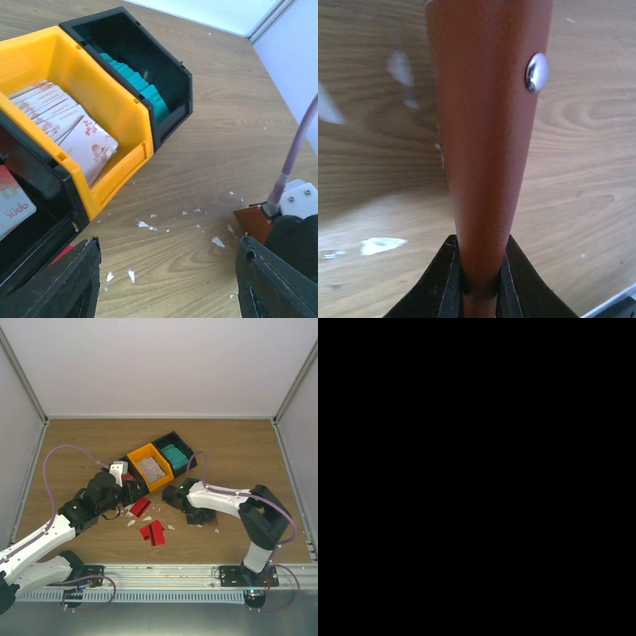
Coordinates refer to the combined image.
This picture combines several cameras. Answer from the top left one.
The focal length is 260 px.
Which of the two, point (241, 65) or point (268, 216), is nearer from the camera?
point (268, 216)

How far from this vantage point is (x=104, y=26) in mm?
361

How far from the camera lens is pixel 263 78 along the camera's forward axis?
681mm

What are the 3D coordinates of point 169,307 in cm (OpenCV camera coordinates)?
(1.1, 16.4, 28.3)

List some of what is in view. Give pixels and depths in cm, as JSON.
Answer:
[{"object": "holder", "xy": [254, 222], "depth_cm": 34.2}]

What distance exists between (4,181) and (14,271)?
0.089 m

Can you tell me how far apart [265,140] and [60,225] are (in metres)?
0.451

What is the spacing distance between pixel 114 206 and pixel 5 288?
13.7cm

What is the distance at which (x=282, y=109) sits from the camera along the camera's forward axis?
0.652m

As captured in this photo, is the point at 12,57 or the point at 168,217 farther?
the point at 168,217

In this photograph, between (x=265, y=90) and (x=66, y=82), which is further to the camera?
(x=265, y=90)

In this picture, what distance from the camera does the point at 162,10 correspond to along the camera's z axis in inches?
23.34

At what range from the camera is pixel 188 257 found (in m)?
0.323

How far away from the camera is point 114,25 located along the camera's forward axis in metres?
0.376

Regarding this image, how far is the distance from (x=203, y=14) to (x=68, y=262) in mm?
715

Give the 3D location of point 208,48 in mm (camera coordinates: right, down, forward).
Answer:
(116, -258, 606)

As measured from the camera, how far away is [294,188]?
0.265 metres

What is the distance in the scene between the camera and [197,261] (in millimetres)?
326
